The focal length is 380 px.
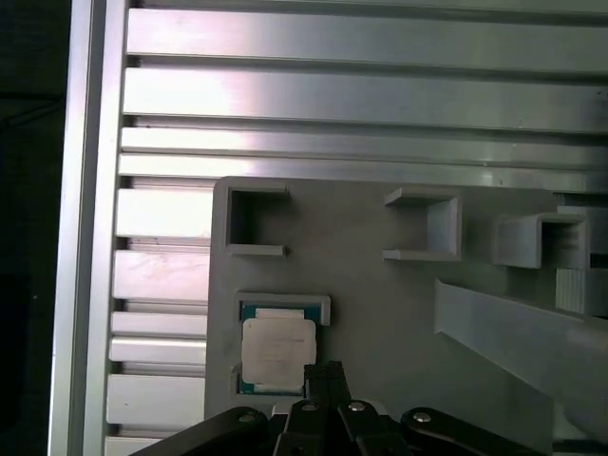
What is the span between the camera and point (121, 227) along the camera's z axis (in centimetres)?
24.3

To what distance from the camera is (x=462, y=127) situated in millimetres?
245

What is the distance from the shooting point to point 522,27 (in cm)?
24.7

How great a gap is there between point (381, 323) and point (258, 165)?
0.416 feet

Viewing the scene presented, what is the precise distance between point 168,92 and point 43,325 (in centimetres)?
112.5

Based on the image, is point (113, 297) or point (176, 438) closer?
point (176, 438)

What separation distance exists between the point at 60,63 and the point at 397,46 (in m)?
1.211

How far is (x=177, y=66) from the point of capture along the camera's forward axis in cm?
24.9

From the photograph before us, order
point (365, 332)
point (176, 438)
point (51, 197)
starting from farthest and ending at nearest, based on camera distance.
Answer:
point (51, 197), point (365, 332), point (176, 438)

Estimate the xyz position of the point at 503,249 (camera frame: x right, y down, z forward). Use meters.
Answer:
(0.122, 0.011, 0.228)

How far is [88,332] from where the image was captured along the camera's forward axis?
241 millimetres

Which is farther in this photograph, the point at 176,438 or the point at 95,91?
the point at 95,91

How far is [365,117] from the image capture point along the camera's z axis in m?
0.245

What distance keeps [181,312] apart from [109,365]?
5.8 centimetres

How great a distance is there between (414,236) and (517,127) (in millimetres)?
100

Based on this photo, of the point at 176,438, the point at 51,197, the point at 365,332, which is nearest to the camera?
the point at 176,438

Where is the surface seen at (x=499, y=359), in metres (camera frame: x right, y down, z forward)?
(0.086, 0.056, 0.163)

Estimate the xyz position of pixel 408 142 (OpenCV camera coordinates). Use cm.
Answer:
(6.9, -5.8, 24.6)

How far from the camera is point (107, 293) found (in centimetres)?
24.2

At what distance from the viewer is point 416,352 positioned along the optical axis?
0.234m

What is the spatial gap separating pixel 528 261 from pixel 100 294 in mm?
257

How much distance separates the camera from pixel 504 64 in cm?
24.6
